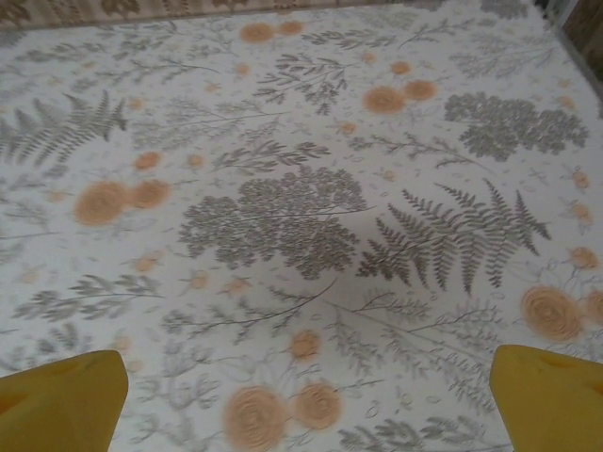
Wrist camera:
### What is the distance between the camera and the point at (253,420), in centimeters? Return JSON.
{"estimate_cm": 23}

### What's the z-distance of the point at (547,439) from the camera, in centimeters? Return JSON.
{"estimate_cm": 7}

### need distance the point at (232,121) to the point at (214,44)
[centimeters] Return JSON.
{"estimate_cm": 13}

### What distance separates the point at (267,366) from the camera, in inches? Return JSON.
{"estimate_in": 10}

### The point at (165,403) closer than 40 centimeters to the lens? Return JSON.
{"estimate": true}

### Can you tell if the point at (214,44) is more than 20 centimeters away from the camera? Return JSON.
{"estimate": true}

